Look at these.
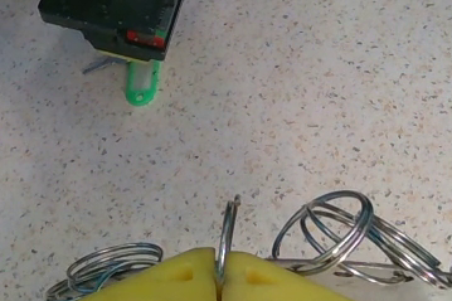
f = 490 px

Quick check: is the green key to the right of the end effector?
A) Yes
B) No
B
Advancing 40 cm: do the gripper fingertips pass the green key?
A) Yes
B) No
A
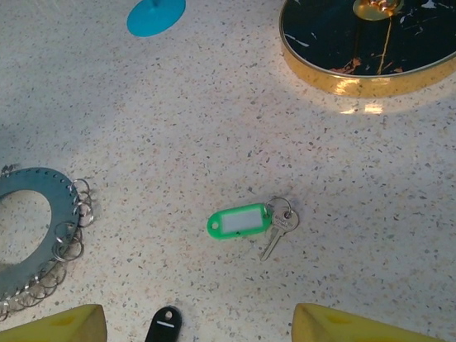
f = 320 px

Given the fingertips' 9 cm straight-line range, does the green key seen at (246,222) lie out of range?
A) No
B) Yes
B
